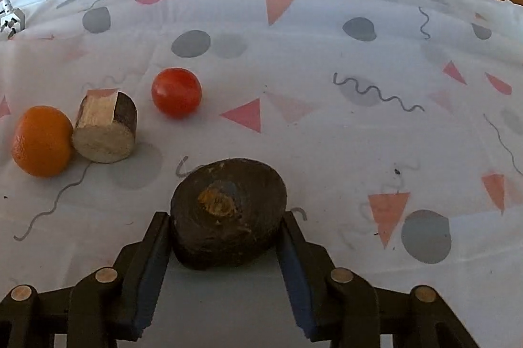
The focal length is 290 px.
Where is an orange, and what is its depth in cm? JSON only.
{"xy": [41, 146], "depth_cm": 13.1}
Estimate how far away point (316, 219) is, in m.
0.12
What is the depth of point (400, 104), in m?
0.17
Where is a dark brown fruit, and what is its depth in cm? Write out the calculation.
Location: (227, 209)
Edge pixels: (172, 218), (285, 206)
Size in the image = √((285 − 172)² + (218 − 206)²) = 114 px
Actual size ≈ 4.3 cm
Depth = focal length × actual size ÷ size in the image = 290 × 4.3 ÷ 114 = 10.9 cm
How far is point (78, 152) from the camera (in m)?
0.16
